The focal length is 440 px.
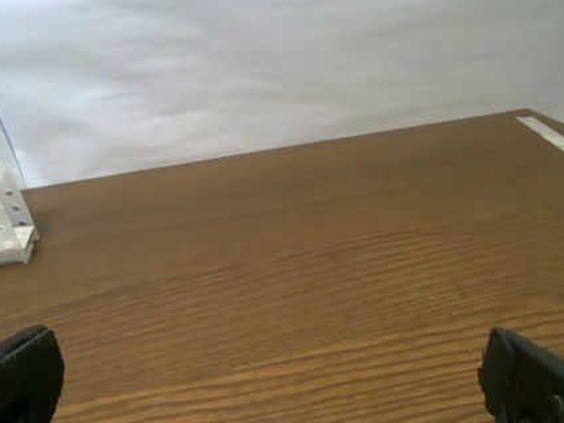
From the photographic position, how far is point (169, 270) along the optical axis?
0.415 m

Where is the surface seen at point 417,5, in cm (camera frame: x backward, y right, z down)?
(-59.7, 18.2, -27.8)

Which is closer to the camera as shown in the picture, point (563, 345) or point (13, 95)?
point (563, 345)

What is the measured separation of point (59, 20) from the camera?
0.512m

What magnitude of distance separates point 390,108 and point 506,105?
0.204 m

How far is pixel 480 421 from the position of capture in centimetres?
26.5

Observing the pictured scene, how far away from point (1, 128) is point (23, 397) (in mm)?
582

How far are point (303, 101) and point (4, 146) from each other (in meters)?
0.410

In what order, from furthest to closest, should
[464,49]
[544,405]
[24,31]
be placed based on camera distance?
[464,49]
[24,31]
[544,405]

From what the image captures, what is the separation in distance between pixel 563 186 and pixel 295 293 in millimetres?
348

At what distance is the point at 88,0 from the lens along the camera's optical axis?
50.9cm

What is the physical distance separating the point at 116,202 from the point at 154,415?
0.323 meters

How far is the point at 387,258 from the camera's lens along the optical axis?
410 mm

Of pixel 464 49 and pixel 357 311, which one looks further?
pixel 464 49

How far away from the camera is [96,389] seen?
301 mm

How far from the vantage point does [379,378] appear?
296mm

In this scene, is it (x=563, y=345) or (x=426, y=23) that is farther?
(x=426, y=23)

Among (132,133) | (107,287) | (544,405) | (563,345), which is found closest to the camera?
(544,405)

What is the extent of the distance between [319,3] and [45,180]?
0.441 meters

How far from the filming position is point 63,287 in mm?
404

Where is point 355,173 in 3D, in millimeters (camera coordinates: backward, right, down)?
(-565, 94, -49)

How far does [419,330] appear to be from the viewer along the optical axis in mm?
331

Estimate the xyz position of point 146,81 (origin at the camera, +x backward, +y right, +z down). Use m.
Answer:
(-0.567, -0.177, -0.170)
